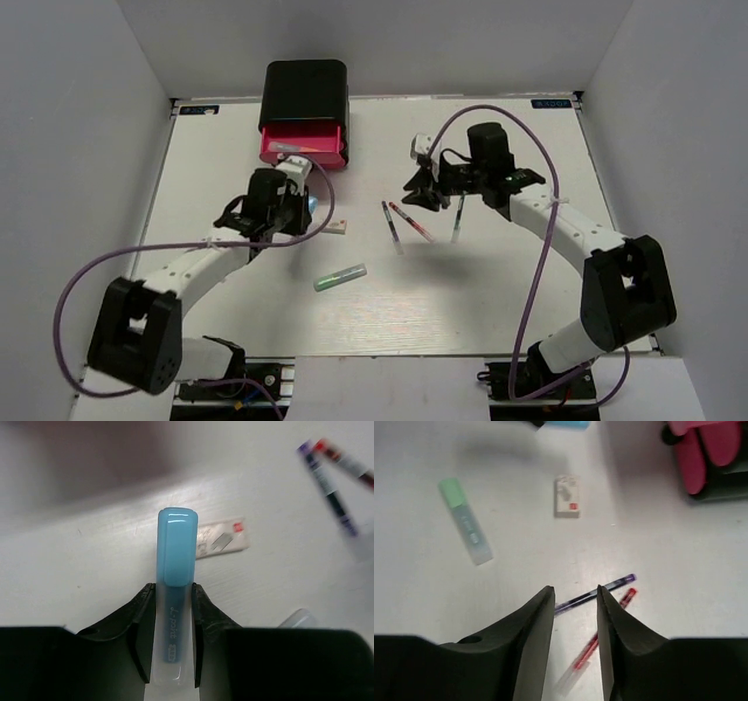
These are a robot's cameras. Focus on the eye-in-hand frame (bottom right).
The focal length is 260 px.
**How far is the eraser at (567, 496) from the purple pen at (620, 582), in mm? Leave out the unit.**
125

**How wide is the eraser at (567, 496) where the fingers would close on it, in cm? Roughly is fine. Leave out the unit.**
3

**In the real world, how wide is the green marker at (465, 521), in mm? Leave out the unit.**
24

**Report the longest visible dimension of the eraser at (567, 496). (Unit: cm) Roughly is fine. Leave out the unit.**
6

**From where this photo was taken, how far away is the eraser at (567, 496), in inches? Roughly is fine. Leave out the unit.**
13

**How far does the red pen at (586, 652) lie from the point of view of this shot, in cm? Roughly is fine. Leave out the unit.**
29

